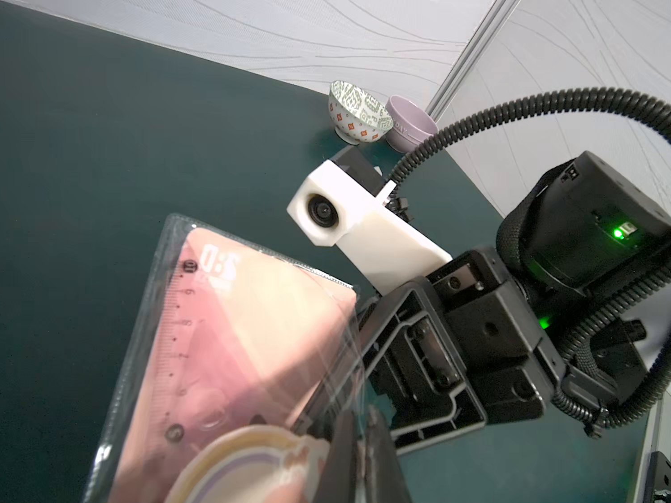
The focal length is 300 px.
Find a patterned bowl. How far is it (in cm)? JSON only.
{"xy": [363, 129], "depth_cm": 46.9}
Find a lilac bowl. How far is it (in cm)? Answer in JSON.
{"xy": [411, 133], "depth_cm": 53.6}
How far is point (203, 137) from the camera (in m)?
0.337
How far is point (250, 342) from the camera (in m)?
0.109
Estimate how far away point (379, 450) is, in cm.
7.6
